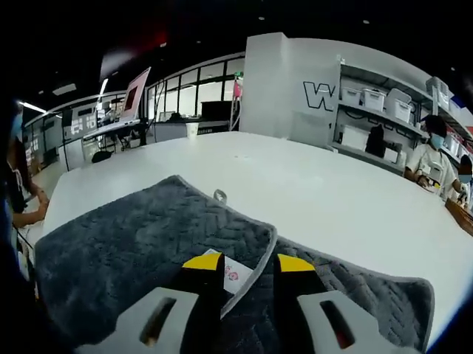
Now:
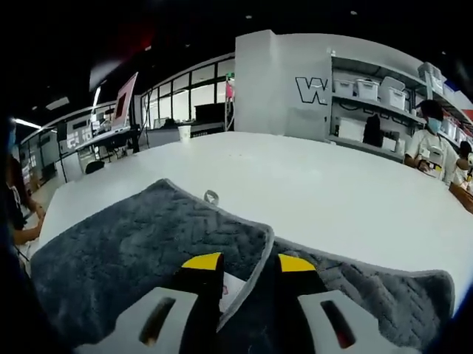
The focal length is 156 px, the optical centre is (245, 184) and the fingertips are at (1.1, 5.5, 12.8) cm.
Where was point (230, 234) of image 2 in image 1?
[239, 230]
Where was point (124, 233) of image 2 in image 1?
[139, 224]
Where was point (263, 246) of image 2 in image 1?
[267, 242]
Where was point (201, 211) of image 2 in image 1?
[211, 208]
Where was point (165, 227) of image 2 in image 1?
[179, 221]
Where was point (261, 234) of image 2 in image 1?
[265, 232]
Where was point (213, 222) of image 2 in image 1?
[223, 218]
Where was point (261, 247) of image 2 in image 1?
[266, 243]
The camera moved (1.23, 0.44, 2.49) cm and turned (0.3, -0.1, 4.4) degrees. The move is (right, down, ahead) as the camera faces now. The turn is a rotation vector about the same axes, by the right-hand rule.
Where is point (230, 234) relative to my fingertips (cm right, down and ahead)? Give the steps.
Match in image 1: (239, 230)
Lens distortion: small
With the camera's turn undone = (239, 230) rotated by (-0.3, 0.1, -4.4) degrees = (243, 231)
Shift in x = 243 - 230 = 13 px
Pixels from centre = 243 - 245 = -2 px
Depth = (focal length * move right - pixels from centre * move ahead) / shift = (156 * 1.23 - (-2) * 2.49) / 13 = (191.88 - (-4.98)) / 13 = 196.86 / 13 = 15.1 cm
Right of the camera ≈ -1.5 cm
Down from the camera ≈ 5.1 cm
Offset = (right, down, depth) - fingertips = (-1.5, 5.1, 15.1) - (1.1, 5.5, 12.8) = (-2.6, -0.4, 2.3) cm
Between the fingers? no
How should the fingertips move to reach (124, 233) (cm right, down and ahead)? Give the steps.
Match in image 1: (139, 224)
Lens distortion: too large to triangulate
Estimated depth ≈ 14.0 cm
Right of the camera ≈ -14.7 cm
Down from the camera ≈ 5.9 cm
Offset = (right, down, depth) - fingertips = (-14.7, 5.9, 14.0) - (1.1, 5.5, 12.8) = (-15.8, 0.4, 1.2) cm
Between the fingers? no
